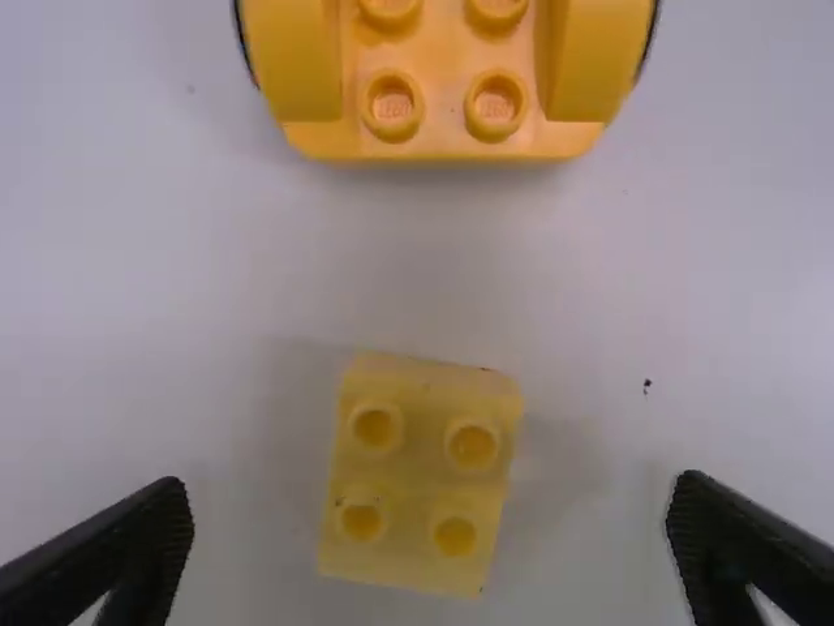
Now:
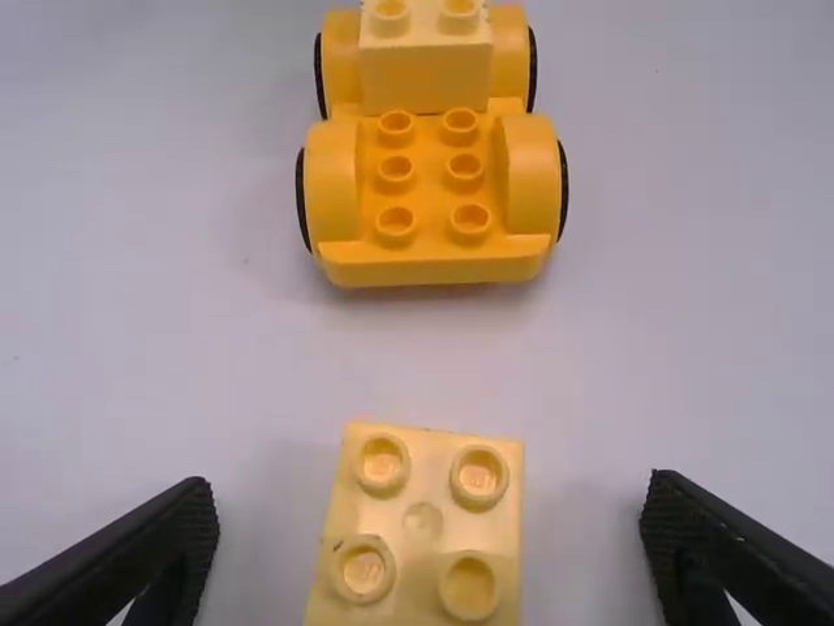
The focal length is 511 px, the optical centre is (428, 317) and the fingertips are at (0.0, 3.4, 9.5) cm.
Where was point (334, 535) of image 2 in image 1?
[335, 491]
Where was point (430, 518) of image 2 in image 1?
[426, 481]
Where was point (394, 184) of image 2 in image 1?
[387, 22]
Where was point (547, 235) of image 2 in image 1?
[602, 123]
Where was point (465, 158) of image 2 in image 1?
out of view
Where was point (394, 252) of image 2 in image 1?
[387, 144]
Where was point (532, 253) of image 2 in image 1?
[576, 152]
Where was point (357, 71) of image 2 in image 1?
out of view
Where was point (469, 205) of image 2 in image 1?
[498, 74]
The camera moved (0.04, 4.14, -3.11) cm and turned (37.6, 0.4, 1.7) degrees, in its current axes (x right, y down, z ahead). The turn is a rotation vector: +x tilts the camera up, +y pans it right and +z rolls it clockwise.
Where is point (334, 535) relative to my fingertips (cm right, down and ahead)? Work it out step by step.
Match in image 1: (335, 491)
Lens distortion: small
With the camera's turn undone = (335, 491) rotated by (-37.6, -0.4, -1.7) degrees = (280, 1094)
Parallax in y = 1094 - 535 = 559 px
Pixels from centre = 1094 - 317 = 777 px
Depth = (focal length · move down - pixels from centre · move ahead) / parallax = (511 · 4.14 - 777 · (-3.11)) / 559 = (2115.54 - (-2416.47)) / 559 = 4532.01 / 559 = 8.1 cm
Right of the camera = (x - centre x) · depth / focal length = (334 - 428) · 8.1 / 511 = -1.5 cm
Down from the camera = (y - centre y) · depth / focal length = (535 - 317) · 8.1 / 511 = 3.5 cm
Offset = (right, down, depth) - fingertips = (-1.5, 3.5, 8.1) - (0.0, 3.4, 9.5) = (-1.5, 0.1, -1.4) cm
Is that point where the fingertips would close? yes
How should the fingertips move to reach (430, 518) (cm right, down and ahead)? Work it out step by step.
Match in image 1: (426, 481)
Lens distortion: small
With the camera's turn undone = (426, 481) rotated by (-37.6, -0.4, -1.7) degrees = (435, 1058)
Parallax in y = 1058 - 518 = 540 px
Pixels from centre = 1058 - 317 = 741 px
Depth = (focal length · move down - pixels from centre · move ahead) / parallax = (511 · 4.14 - 741 · (-3.11)) / 540 = (2115.54 - (-2304.51)) / 540 = 4420.05 / 540 = 8.2 cm
Right of the camera = (x - centre x) · depth / focal length = (430 - 428) · 8.2 / 511 = 0.0 cm
Down from the camera = (y - centre y) · depth / focal length = (518 - 317) · 8.2 / 511 = 3.2 cm
Offset = (right, down, depth) - fingertips = (0.0, 3.2, 8.2) - (0.0, 3.4, 9.5) = (0.0, -0.2, -1.3) cm
Is that point where the fingertips would close? yes
